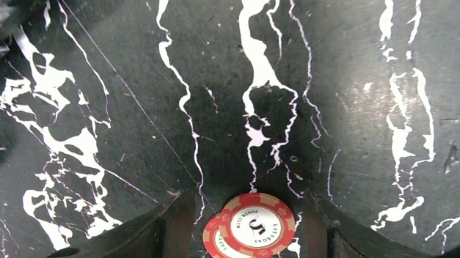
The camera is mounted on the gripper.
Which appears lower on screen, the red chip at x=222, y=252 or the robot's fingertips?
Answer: In the image, the red chip at x=222, y=252 appears lower than the robot's fingertips.
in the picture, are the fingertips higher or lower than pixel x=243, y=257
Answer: In the picture, the fingertips appear higher than pixel x=243, y=257.
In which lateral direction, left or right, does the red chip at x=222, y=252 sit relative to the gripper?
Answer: Left, I think.
